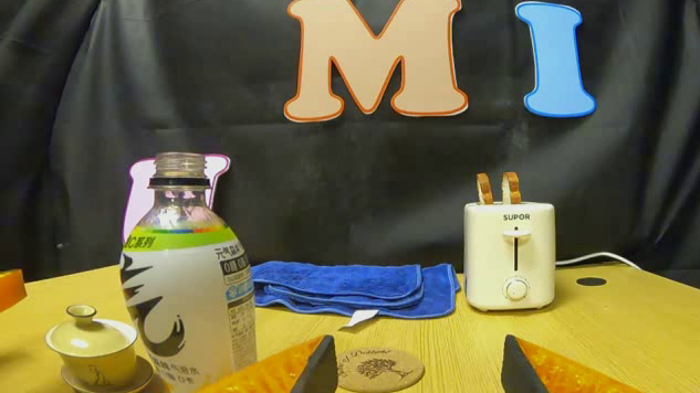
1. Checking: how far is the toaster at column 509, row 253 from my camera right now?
Approximately 48.3 centimetres.
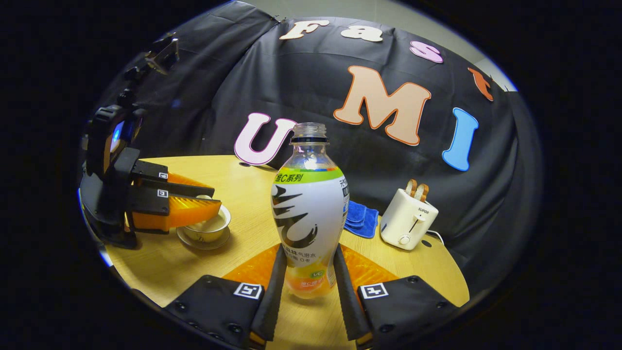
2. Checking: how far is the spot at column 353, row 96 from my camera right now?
Approximately 58.8 centimetres.
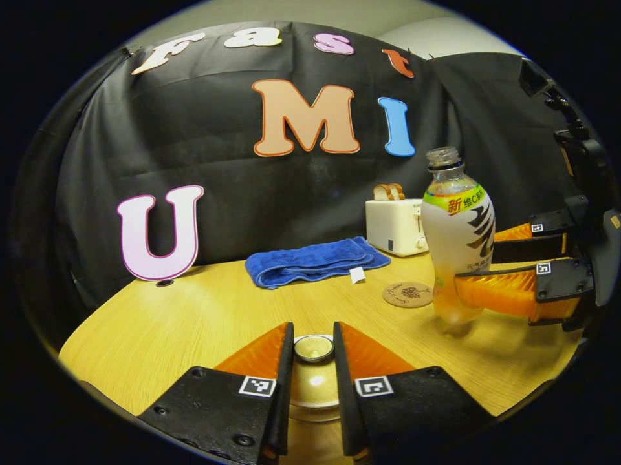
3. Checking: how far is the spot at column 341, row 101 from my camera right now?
Approximately 63.7 centimetres.
